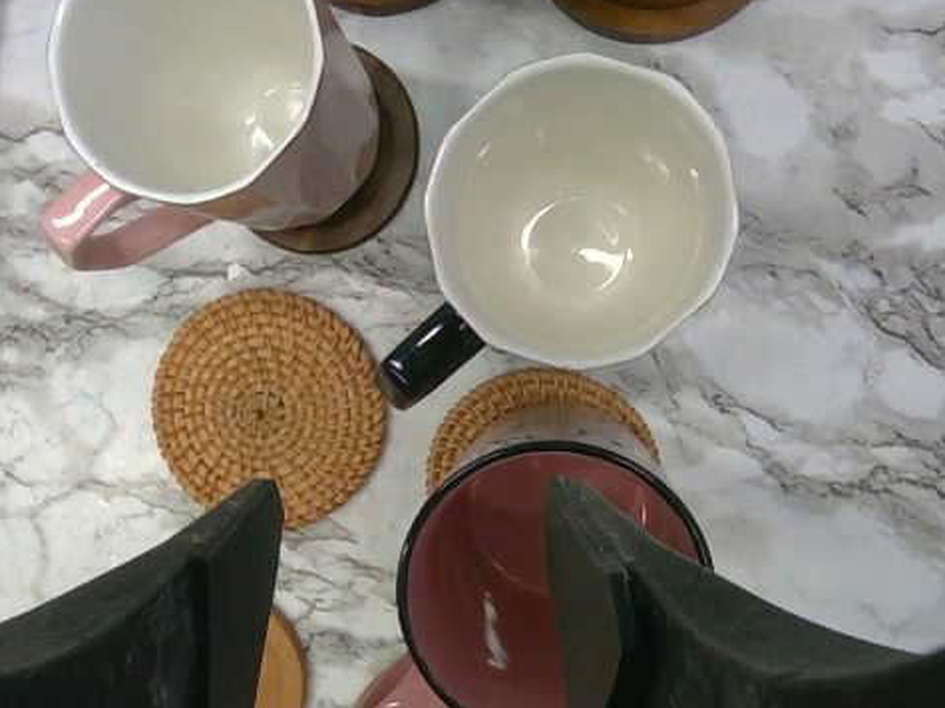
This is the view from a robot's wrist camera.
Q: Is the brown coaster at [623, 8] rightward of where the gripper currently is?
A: yes
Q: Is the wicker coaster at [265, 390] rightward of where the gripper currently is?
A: no
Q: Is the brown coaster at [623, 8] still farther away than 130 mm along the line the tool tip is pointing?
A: yes
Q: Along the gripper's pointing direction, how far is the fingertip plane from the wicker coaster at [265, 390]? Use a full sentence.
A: The fingertips would come level with the wicker coaster at [265, 390] after a forward move of 142 mm.
